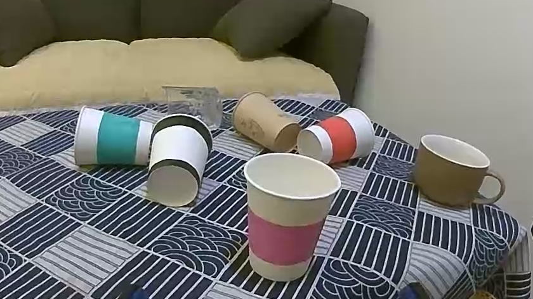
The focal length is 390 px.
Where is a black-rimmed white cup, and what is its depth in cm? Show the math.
Position in the image: (179, 143)
Edges: (150, 157), (205, 163)
Span in pixels = sqrt((205 - 150)^2 + (163 - 157)^2) = 55 px
Physical span: about 6.0 cm
Depth = focal length * physical span / span in pixels = 390 * 6.0 / 55 = 42.5 cm
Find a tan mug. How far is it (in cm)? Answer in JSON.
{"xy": [451, 168], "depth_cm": 45.5}
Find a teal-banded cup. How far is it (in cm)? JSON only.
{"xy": [106, 137], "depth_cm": 42.8}
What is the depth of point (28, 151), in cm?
46.6
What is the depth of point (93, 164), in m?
0.444
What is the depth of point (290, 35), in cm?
116.6
